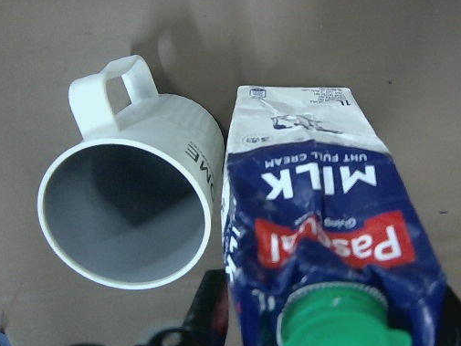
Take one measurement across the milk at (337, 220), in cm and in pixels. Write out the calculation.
Actual span ≈ 6.4 cm
Endpoints: (223, 220), (419, 220)
Span in pixels = 419 − 223 = 196 px
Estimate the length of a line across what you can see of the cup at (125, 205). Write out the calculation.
Actual span ≈ 11.2 cm
Endpoints: (102, 284), (160, 94)
Span in pixels = √((160 − 102)² + (284 − 94)²) = 199 px
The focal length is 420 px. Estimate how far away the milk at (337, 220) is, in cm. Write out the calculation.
Depth = focal length × actual span ÷ span in pixels = 420 × 6.4 ÷ 196 = 13.7 cm
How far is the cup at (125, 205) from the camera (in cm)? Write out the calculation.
Depth = focal length × actual span ÷ span in pixels = 420 × 11.2 ÷ 199 = 23.6 cm
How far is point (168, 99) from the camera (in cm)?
26.0
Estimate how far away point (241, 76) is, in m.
0.271
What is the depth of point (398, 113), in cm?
28.6
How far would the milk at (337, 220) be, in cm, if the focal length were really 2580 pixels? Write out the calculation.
Depth = focal length × actual span ÷ span in pixels = 2580 × 6.4 ÷ 196 = 84.2 cm
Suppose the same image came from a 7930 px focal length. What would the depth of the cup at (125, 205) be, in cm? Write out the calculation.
Depth = focal length × actual span ÷ span in pixels = 7930 × 11.2 ÷ 199 = 446.3 cm
